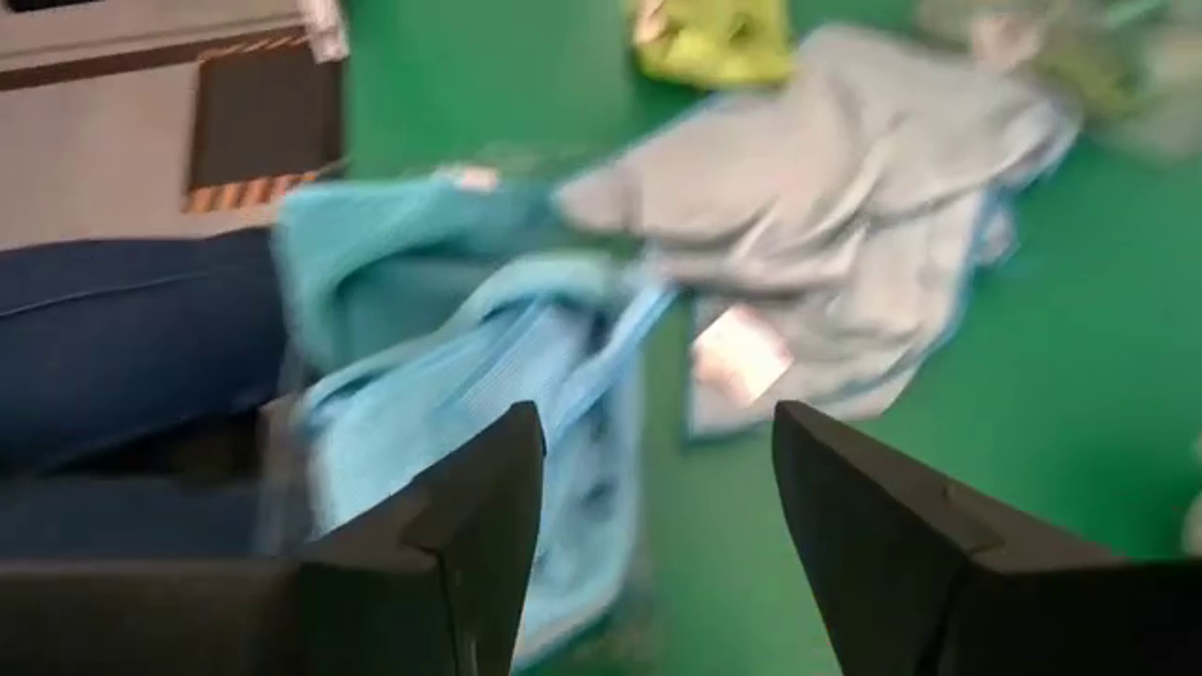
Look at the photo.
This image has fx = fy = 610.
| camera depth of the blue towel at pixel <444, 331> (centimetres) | 30 |
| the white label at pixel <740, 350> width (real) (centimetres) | 5 |
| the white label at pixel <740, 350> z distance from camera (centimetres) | 37 |
